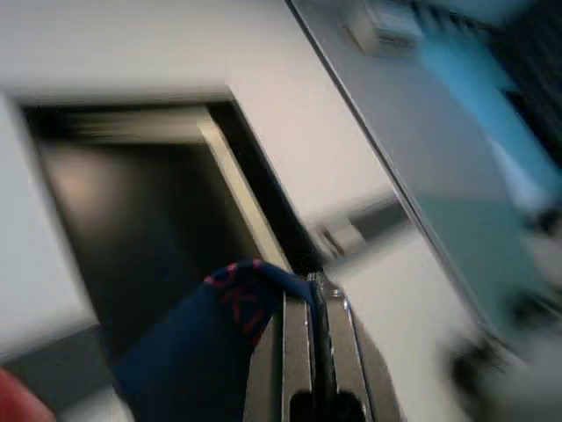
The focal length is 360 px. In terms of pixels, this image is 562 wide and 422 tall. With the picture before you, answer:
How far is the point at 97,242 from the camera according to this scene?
971 mm

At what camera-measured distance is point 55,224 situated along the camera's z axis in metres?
0.924

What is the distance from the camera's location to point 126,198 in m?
1.065

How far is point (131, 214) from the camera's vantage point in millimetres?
1056

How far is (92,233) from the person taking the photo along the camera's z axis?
973mm
